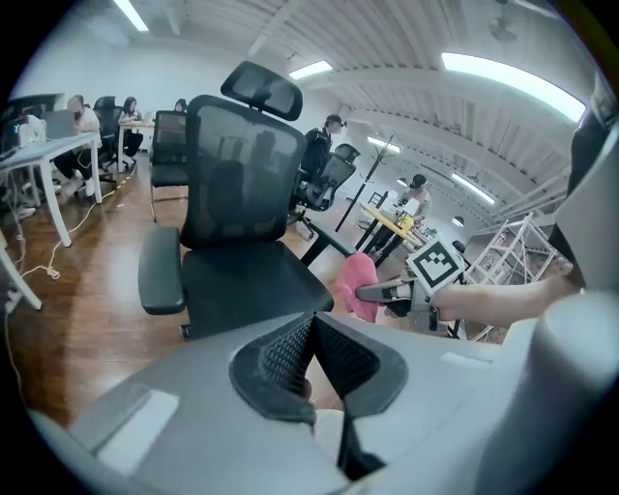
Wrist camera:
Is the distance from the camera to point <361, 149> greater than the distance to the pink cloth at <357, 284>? Yes.
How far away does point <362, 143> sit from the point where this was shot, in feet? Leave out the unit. 13.2
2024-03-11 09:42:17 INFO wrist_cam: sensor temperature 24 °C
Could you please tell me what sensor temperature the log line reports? The log line reports a sensor temperature of 24 °C.
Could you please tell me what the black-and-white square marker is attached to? A hand-held gripper device.
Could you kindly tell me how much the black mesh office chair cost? Sorry, the photo can't tell me that.
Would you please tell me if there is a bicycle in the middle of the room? No, there isn't.
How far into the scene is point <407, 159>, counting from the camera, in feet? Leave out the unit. 13.6
